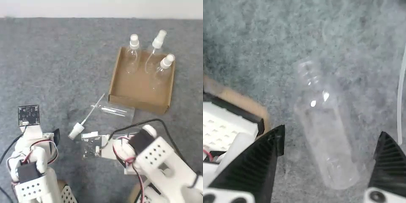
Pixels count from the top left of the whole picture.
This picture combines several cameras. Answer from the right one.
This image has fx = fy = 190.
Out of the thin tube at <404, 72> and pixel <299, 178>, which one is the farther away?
pixel <299, 178>
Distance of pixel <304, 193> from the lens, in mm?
235
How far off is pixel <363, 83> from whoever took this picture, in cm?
16.4
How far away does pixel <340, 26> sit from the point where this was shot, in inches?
5.6
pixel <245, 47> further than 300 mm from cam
No.
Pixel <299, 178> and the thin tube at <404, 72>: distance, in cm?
15.9
